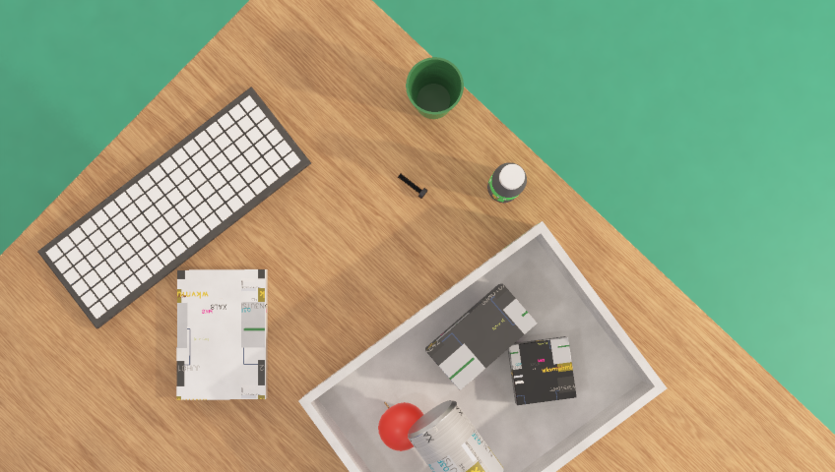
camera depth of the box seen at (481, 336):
4 feet
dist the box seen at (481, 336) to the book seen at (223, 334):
1 foot
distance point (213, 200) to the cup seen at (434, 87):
1 foot
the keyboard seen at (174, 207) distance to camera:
4 feet
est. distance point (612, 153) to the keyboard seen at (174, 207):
3 feet
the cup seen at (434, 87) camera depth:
4 feet
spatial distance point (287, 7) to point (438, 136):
1 foot
